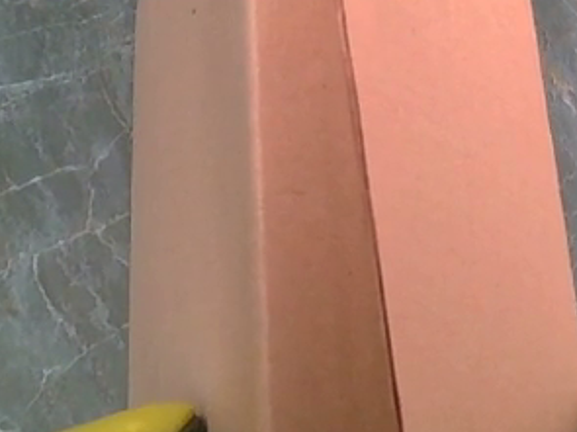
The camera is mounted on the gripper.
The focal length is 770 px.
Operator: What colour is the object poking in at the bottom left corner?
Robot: It is mostly yellow.
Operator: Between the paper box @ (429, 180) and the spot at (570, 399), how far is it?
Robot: Roughly 2.9 cm
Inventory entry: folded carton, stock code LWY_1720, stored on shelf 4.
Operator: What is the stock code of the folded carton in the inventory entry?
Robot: The stock code is LWY_1720.
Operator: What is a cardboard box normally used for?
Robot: It is normally used for storing, packing or carrying things.
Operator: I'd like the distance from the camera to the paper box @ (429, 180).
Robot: Roughly 8.2 cm
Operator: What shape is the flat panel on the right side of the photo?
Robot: A long, straight-edged strip
